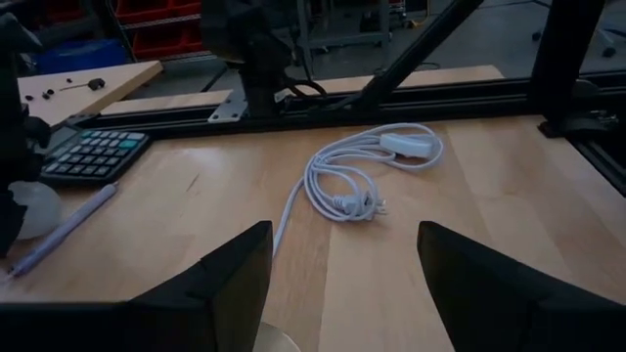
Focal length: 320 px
Ignoring left and right, is the pen at 59,230 up or down from the calculator at 93,155 in the picture? -> down
Is the pen at 59,230 located left or right of the gripper in the camera view? -> left
If someone slid the pen at 59,230 over to the switch at 407,146, would it travel up or down in the frame? -> up
Which way across the photo must the switch at 407,146 be dragged so that it reaches the pen at 59,230? Answer right or left. -> left
gripper needs to avoid the calculator at 93,155 — move left or right? -> right
